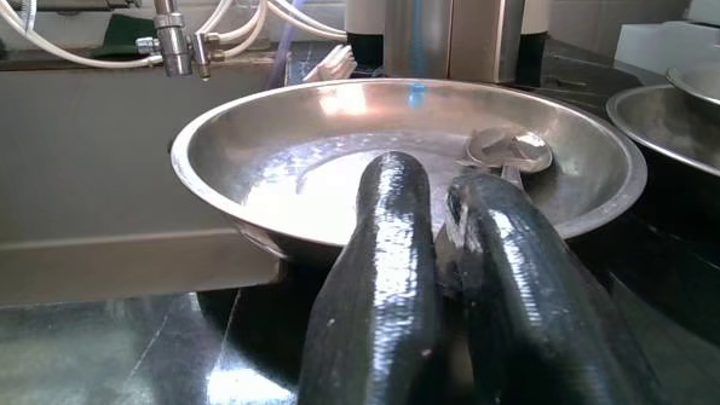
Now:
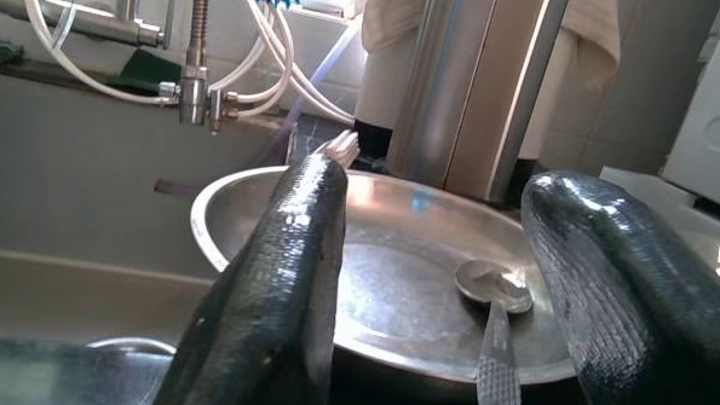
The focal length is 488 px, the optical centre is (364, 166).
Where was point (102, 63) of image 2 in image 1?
[82, 38]
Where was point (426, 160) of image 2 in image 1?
[424, 57]
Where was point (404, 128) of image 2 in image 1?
[395, 30]
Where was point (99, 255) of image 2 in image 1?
[136, 226]
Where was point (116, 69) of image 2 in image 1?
[98, 40]
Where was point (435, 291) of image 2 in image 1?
[448, 182]
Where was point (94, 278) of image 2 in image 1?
[138, 248]
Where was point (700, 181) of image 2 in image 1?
out of view
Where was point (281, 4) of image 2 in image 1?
out of view
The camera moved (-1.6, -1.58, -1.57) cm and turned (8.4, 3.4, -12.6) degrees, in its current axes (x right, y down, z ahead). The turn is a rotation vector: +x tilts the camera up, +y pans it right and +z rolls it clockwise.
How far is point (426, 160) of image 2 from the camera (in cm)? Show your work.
Same point in image 1: (424, 57)
Lens distortion: small
Without the rotation = (424, 57) rotated by (-8.4, -3.4, 12.6) degrees = (408, 142)
Parallax in x = 408 - 426 = -18 px
Pixels from centre = 408 - 364 = 44 px
Depth = (focal length * move right - pixels from centre * move ahead) / parallax = (488 * (-1.6) - 44 * (-1.57)) / (-18) = (-780.8 - (-69.08)) / (-18) = -711.72 / (-18) = 39.5 cm
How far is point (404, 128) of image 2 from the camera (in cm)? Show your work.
Same point in image 1: (395, 30)
Lens distortion: small
Without the rotation = (395, 30) rotated by (-8.4, -3.4, 12.6) degrees = (386, 111)
Parallax in x = 386 - 404 = -18 px
Pixels from centre = 386 - 364 = 22 px
Depth = (focal length * move right - pixels from centre * move ahead) / parallax = (488 * (-1.6) - 22 * (-1.57)) / (-18) = (-780.8 - (-34.54)) / (-18) = -746.26 / (-18) = 41.5 cm
